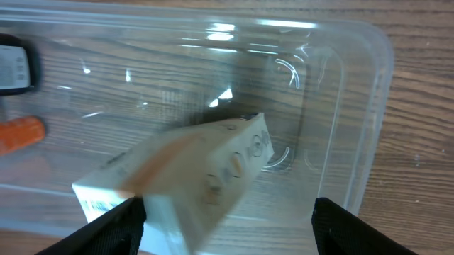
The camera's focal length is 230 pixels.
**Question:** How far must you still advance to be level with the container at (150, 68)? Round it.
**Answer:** About 6 inches

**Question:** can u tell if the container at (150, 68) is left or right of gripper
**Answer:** Left

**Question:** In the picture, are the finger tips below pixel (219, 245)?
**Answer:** No

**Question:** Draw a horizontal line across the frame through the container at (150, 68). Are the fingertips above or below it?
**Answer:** Below

